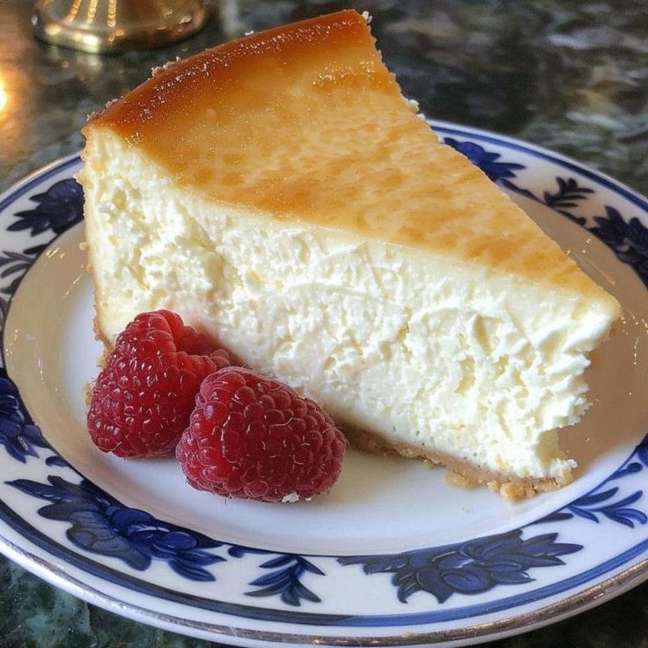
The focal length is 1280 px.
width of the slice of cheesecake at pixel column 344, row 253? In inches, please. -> 2.1
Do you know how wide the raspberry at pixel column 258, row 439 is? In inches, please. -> 0.8
